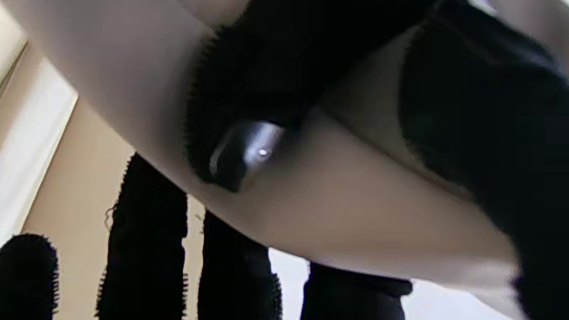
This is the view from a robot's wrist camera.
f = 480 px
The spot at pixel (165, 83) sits 4 in from the camera.
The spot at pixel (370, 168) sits 4 in from the camera.
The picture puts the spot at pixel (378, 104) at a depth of 4 in.
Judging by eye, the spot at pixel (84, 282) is 16 in from the camera.
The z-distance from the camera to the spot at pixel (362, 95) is 3 in.
